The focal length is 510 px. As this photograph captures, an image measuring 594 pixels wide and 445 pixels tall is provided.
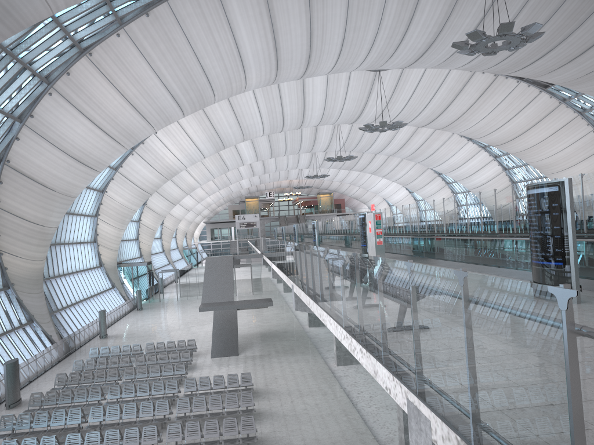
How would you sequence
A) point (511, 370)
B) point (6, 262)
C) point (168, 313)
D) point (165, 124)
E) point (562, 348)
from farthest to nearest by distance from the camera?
1. point (168, 313)
2. point (165, 124)
3. point (6, 262)
4. point (511, 370)
5. point (562, 348)

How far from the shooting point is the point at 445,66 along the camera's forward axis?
1407 inches

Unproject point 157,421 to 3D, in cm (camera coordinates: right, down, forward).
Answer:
(-455, 650, 1678)

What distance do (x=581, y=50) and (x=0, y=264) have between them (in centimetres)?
3568

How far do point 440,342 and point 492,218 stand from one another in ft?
42.5

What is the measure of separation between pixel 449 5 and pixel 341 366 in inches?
777

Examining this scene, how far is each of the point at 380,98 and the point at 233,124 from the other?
44.1ft

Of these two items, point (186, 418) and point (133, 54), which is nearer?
point (186, 418)

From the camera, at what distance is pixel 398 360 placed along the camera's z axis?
4462 mm

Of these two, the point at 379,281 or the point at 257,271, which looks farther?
the point at 257,271

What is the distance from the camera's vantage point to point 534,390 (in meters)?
2.36

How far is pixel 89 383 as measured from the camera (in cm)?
2235

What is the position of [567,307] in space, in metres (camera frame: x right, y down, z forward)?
(1.10, 0.34, 2.08)

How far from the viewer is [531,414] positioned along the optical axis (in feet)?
7.86

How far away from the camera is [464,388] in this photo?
3122 mm

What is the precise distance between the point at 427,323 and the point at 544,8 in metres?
30.3

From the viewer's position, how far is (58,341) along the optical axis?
1121 inches

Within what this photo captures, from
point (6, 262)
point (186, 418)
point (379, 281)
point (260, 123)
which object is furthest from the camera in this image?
point (260, 123)

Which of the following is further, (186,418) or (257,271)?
(257,271)

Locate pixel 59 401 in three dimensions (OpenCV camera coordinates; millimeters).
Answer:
(-8870, 6682, 19209)

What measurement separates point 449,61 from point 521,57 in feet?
14.6

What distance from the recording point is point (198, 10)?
24397 mm

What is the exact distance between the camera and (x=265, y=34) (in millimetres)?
27042
